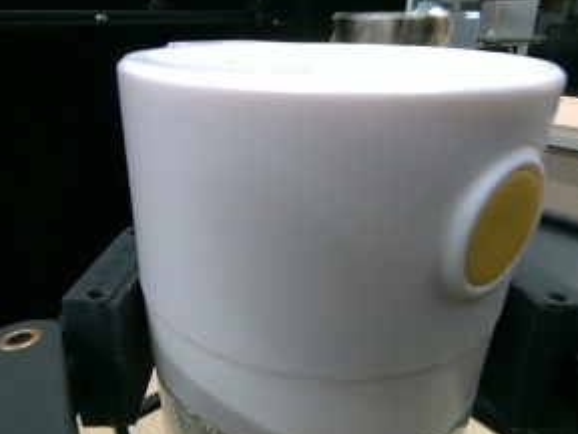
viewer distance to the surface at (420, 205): 5.2 cm
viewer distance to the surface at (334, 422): 6.4 cm
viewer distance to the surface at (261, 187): 5.1 cm
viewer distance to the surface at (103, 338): 7.4 cm
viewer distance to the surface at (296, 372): 6.1 cm
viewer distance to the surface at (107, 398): 7.7 cm
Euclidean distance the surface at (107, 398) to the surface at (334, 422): 4.2 cm
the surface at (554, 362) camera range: 7.9 cm
